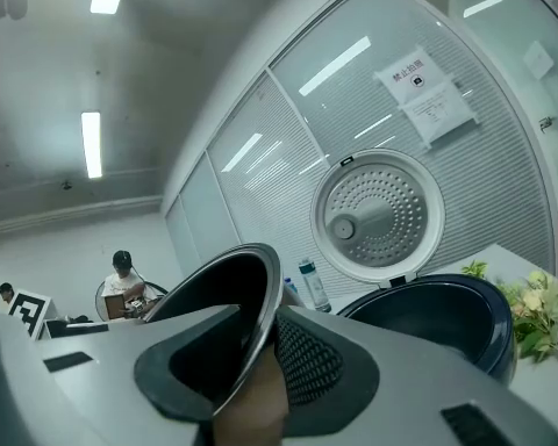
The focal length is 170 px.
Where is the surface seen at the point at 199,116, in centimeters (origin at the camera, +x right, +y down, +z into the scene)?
(-92.9, -128.6, 177.3)

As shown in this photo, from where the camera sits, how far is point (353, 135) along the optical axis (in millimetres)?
929

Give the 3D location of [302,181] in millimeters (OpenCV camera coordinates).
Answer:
(166, -282, 1187)

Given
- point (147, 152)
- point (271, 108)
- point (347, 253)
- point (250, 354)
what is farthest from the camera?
point (147, 152)

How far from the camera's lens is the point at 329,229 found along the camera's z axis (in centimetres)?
39.1

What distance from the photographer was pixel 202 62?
1429mm

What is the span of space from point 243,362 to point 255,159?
1474 millimetres

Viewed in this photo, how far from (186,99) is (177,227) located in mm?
2059

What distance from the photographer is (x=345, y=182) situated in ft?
1.199

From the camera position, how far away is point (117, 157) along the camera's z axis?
2078 mm

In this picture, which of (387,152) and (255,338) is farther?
(387,152)

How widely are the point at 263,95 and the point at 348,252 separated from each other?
1414 millimetres

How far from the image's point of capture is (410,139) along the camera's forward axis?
2.490 ft

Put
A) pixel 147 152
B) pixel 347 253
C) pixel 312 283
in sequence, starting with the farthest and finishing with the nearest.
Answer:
pixel 147 152, pixel 312 283, pixel 347 253

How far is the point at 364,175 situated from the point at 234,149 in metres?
1.470

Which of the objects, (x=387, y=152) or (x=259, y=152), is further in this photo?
(x=259, y=152)

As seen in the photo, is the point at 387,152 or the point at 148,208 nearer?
the point at 387,152

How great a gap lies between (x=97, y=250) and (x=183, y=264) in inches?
67.25

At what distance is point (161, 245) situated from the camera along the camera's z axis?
2.993m

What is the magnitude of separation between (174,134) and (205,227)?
150.5 cm

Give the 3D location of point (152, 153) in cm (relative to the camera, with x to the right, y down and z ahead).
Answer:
(-211.8, -118.8, 241.0)

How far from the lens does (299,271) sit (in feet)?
4.427

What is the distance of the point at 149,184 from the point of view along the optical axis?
2.836 m
